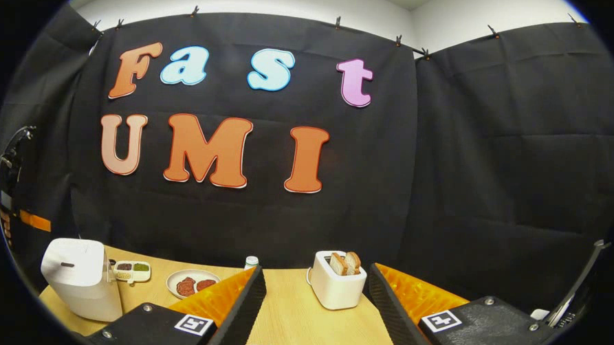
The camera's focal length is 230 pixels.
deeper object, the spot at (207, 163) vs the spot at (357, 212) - the spot at (357, 212)
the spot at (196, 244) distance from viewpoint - 842 mm
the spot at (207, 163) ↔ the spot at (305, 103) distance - 492 mm
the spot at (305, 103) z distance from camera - 892 mm
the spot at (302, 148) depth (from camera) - 907 mm
